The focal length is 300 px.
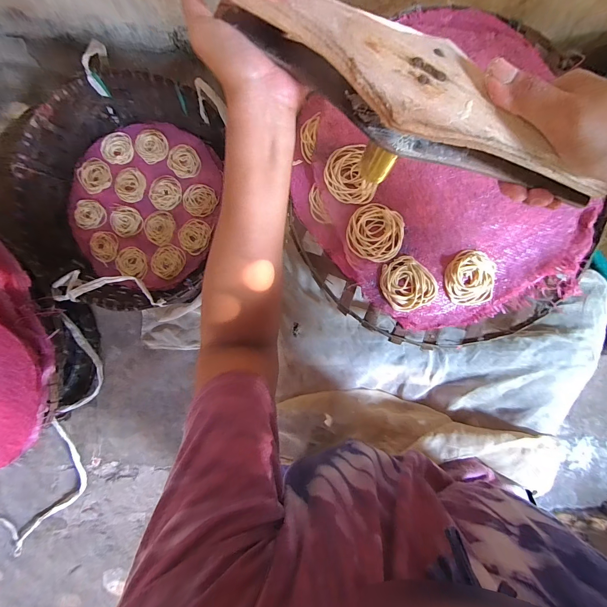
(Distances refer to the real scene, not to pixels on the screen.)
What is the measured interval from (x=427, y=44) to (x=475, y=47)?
0.877 feet

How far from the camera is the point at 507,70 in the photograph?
18.6 cm

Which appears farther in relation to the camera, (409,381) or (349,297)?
(409,381)

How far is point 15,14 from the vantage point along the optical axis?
0.606m

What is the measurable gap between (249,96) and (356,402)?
1.220 feet

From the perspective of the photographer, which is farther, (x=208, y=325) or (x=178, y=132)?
(x=178, y=132)

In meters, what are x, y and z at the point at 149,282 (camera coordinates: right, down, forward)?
(-0.331, -0.044, 0.641)

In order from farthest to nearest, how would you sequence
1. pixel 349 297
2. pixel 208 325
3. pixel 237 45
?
pixel 349 297, pixel 208 325, pixel 237 45

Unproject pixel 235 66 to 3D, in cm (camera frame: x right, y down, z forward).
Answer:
(-5.2, -17.9, 22.6)

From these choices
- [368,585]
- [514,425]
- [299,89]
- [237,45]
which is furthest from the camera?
[514,425]

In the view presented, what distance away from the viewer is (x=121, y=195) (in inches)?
25.53

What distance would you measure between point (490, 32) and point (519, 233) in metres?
0.254

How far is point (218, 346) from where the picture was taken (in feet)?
0.976

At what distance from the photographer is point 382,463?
32.2cm

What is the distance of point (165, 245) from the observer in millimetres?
645

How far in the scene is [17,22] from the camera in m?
0.625

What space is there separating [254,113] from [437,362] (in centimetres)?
37.9

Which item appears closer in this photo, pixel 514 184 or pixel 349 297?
pixel 514 184

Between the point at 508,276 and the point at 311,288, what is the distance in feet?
0.840

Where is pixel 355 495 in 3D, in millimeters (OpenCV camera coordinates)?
(45, 166, 259)

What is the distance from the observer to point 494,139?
0.660ft

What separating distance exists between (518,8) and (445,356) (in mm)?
552

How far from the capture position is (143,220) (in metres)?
0.653
